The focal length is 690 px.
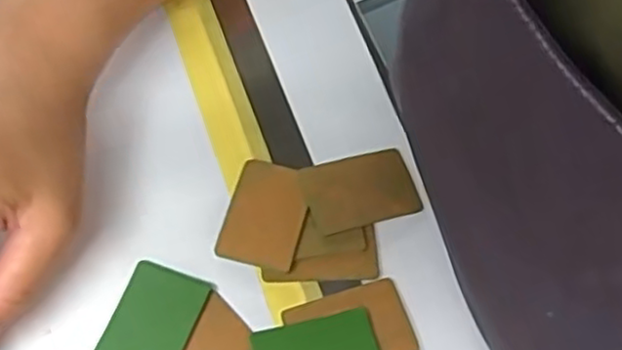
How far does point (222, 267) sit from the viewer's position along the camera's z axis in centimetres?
30.5

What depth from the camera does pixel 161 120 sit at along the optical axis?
13.53 inches

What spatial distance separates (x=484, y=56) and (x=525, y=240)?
0.06 meters

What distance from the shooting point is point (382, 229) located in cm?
32.0

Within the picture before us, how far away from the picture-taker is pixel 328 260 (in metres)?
0.31

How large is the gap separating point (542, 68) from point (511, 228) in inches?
2.17

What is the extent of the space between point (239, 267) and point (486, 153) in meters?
0.13

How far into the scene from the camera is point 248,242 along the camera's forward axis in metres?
0.31

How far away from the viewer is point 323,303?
0.986 feet

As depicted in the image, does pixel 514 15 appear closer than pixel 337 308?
Yes

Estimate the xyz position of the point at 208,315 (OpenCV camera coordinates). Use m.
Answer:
(-0.044, 0.060, 0.296)

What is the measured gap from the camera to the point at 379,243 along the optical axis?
0.32 meters

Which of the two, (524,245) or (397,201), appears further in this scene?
(397,201)

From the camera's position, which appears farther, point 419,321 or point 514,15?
point 419,321

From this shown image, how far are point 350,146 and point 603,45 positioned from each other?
0.15 meters

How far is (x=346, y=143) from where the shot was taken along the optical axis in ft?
1.10

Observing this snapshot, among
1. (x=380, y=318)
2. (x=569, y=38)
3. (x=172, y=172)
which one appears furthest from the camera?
(x=172, y=172)

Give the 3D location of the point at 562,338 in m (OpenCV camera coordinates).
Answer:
(0.078, 0.051, 0.217)

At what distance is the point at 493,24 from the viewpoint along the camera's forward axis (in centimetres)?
20.1

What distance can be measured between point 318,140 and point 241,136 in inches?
1.48

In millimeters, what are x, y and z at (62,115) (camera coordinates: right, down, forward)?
(-103, -25, 284)

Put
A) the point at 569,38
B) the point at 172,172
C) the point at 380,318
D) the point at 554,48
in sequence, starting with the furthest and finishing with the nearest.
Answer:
the point at 172,172
the point at 380,318
the point at 569,38
the point at 554,48

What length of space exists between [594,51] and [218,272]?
17.6cm
